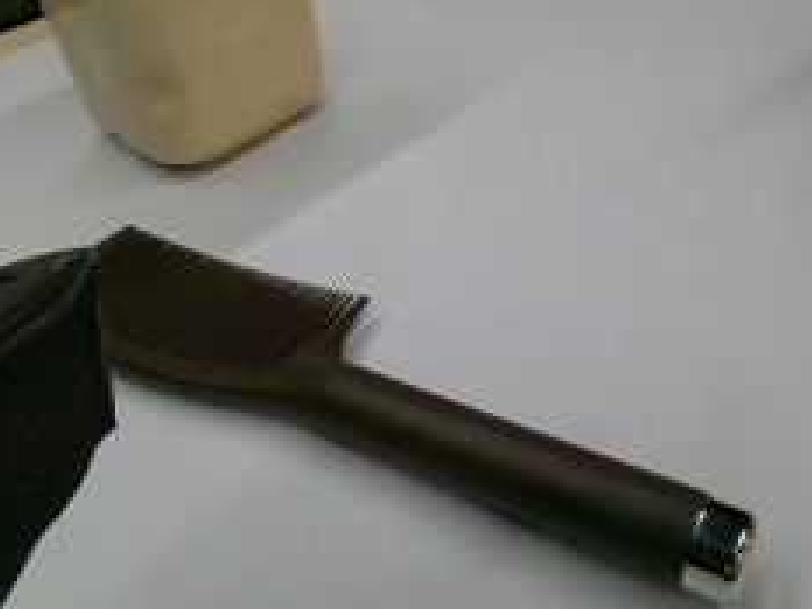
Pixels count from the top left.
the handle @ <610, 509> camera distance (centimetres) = 15
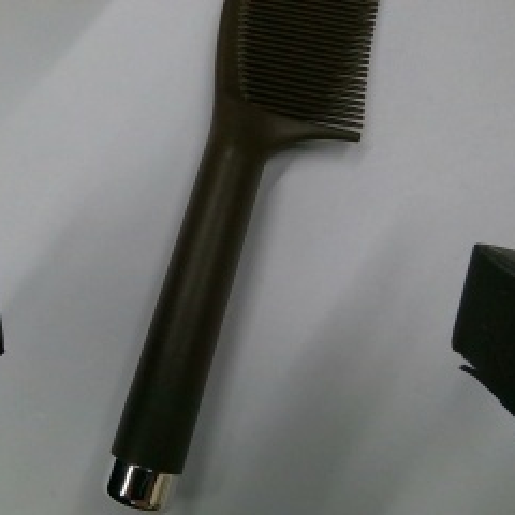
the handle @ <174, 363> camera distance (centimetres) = 12
